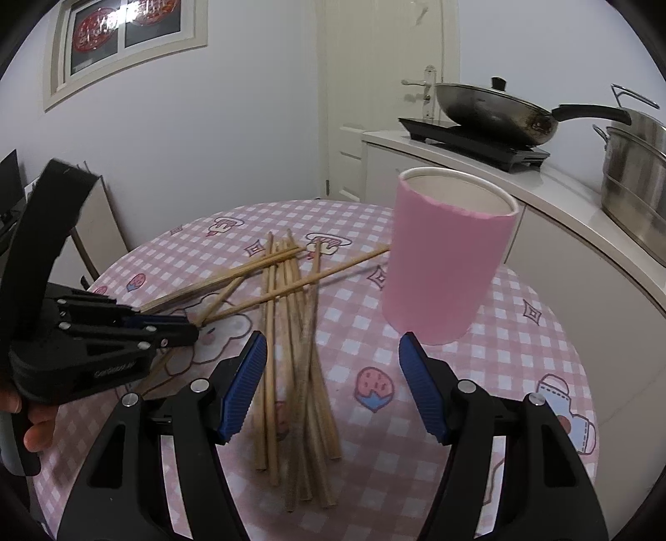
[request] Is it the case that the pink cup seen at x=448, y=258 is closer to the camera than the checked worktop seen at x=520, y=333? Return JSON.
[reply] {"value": true}
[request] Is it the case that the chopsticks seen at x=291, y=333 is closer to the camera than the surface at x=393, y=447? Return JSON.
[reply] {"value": false}
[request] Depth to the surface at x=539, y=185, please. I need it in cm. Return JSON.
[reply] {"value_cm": 31.6}
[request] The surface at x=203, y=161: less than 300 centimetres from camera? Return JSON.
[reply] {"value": true}
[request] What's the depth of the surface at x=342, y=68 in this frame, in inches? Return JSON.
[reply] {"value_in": 43.2}
